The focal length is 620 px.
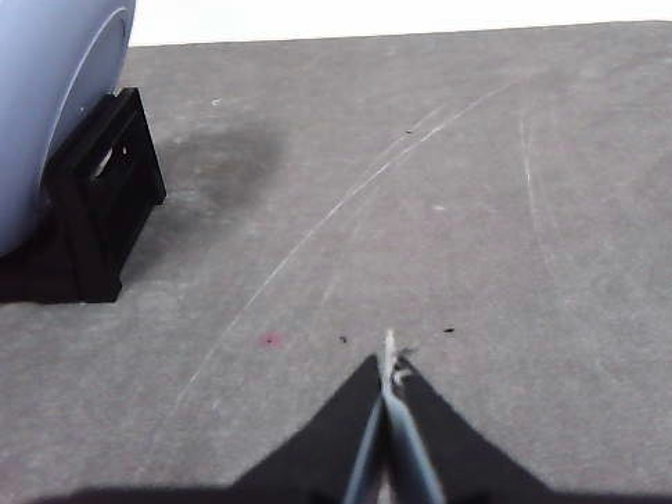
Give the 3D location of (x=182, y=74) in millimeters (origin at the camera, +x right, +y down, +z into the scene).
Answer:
(-156, -182, 656)

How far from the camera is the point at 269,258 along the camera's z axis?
0.373 m

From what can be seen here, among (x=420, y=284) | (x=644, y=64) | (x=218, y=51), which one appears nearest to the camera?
(x=420, y=284)

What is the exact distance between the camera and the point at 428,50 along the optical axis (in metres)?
0.688

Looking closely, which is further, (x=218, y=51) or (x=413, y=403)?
(x=218, y=51)

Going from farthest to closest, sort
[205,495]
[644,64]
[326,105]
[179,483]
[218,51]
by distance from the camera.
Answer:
[218,51] → [644,64] → [326,105] → [179,483] → [205,495]

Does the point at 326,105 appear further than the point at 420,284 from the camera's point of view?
Yes

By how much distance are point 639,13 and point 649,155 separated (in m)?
0.382

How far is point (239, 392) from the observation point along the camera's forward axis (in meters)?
0.286

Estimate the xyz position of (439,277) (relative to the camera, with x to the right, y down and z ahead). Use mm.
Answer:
(58, 14, 345)

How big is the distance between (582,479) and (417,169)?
267 mm

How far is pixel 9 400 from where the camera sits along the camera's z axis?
29.2 centimetres

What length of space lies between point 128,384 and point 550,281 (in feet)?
0.724

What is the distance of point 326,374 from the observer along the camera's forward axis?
29.1 centimetres

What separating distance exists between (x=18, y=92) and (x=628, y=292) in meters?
0.300

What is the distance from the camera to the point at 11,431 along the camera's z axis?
0.278 metres

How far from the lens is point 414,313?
12.69 inches

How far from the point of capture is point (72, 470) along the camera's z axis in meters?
0.259

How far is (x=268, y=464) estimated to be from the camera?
3.39 inches

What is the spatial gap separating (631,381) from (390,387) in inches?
8.08

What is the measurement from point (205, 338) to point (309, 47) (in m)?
0.487

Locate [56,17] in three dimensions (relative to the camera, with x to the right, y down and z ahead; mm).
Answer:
(-113, -96, 266)
